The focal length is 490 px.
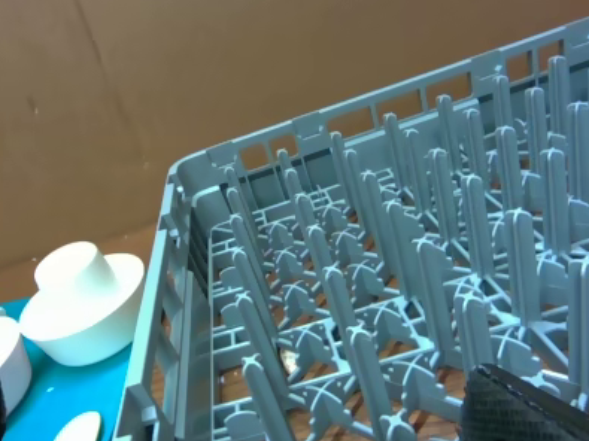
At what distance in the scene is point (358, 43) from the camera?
56.4 centimetres

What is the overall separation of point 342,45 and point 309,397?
0.41 meters

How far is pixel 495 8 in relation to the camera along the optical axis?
56.6 cm

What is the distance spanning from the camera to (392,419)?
18.4cm

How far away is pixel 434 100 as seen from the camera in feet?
1.70

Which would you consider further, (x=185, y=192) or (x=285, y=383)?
(x=185, y=192)

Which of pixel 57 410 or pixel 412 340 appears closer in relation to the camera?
pixel 412 340

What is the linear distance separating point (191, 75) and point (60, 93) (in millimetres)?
160

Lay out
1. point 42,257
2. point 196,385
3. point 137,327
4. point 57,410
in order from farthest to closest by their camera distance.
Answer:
1. point 42,257
2. point 57,410
3. point 196,385
4. point 137,327

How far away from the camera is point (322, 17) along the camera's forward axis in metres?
0.55

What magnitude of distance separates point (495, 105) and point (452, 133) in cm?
6.9

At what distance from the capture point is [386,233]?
0.39 meters

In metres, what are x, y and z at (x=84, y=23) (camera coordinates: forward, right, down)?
(0.512, -0.236, -0.223)

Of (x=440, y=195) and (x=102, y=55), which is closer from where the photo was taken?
(x=440, y=195)

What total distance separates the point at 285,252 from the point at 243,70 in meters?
0.25

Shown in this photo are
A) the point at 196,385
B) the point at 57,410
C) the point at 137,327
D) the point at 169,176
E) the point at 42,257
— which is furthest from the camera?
the point at 42,257

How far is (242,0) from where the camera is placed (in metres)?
0.53

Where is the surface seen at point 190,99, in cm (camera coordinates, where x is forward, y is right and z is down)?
(56.9, -12.6, -14.6)

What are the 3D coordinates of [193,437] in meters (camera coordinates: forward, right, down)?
(0.265, -0.057, 0.120)

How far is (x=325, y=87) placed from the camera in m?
0.58

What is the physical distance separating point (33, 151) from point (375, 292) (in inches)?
18.17

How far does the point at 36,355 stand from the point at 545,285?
1.366 ft

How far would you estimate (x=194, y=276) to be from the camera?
1.285 feet
